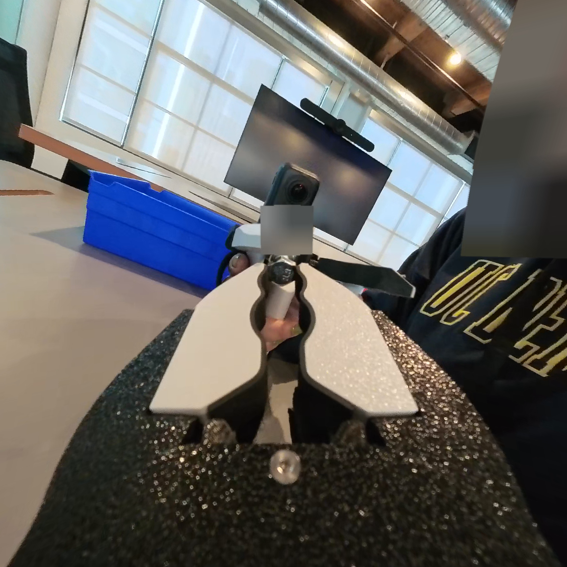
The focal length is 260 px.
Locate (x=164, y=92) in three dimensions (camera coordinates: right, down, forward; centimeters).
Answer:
(-157.4, -251.4, 344.0)

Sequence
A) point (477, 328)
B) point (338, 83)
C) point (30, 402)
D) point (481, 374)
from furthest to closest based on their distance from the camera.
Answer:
point (338, 83), point (477, 328), point (481, 374), point (30, 402)

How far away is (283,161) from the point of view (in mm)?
2757

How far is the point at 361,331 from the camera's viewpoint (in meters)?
0.086

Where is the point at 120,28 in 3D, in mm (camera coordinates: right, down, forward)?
(-1963, -3070, 3147)

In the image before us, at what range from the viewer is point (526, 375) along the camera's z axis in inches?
7.89

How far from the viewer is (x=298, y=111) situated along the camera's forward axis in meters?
2.644

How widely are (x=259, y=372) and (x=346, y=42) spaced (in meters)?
4.069

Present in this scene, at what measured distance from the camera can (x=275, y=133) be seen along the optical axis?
104.31 inches

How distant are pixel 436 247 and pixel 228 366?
37.9 cm

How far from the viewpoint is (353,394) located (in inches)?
2.63

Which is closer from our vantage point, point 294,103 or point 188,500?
point 188,500

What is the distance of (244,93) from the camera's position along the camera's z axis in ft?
11.854

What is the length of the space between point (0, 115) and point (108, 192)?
1295 millimetres

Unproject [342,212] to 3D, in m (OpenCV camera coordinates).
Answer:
(0.686, -0.837, 3.074)

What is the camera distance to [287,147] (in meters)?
2.715

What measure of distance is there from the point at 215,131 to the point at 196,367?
4.329 meters

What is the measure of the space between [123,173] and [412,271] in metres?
0.736

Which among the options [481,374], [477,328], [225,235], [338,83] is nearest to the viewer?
[481,374]

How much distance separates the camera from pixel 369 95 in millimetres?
3494

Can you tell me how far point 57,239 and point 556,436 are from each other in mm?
546

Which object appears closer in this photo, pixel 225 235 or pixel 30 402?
pixel 30 402

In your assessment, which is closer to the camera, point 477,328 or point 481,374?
point 481,374
